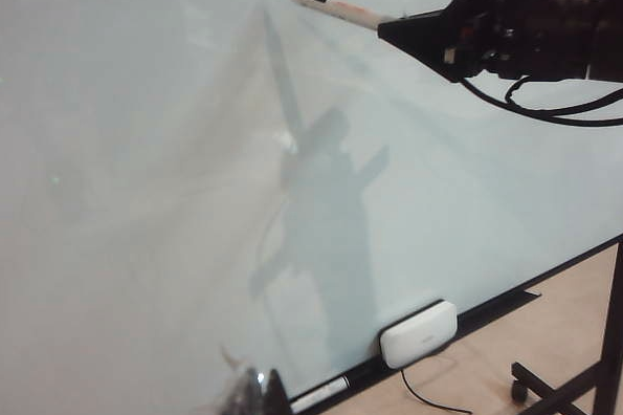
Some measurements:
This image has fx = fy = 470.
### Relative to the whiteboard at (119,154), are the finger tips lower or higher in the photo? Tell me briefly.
The finger tips are lower in the photo.

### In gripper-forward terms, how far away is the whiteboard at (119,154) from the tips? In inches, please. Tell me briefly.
13.9 inches more.

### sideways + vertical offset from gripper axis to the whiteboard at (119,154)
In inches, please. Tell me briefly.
Shift 6.8 inches left and 4.2 inches down.

